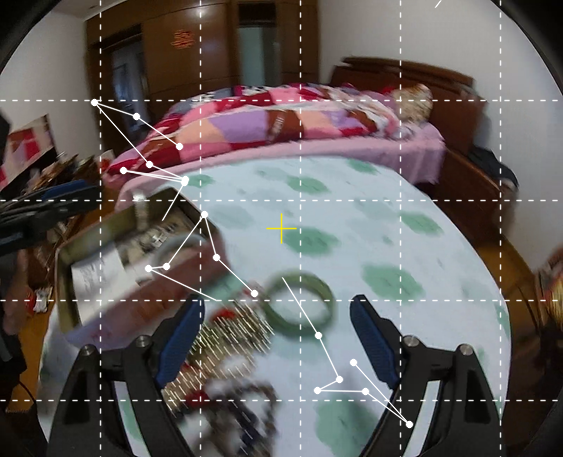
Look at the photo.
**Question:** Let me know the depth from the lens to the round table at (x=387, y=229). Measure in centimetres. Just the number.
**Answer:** 25.7

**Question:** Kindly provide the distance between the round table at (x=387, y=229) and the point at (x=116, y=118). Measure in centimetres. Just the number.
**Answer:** 422.6

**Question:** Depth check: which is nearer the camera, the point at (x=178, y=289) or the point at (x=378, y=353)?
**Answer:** point at (x=378, y=353)

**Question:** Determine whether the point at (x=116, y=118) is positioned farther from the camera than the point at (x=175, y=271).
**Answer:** yes

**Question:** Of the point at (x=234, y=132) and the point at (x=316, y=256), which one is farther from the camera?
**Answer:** point at (x=234, y=132)

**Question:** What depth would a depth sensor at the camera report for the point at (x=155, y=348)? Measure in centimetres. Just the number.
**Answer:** 6.6

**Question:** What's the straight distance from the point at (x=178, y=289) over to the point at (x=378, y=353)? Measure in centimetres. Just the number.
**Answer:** 17.9

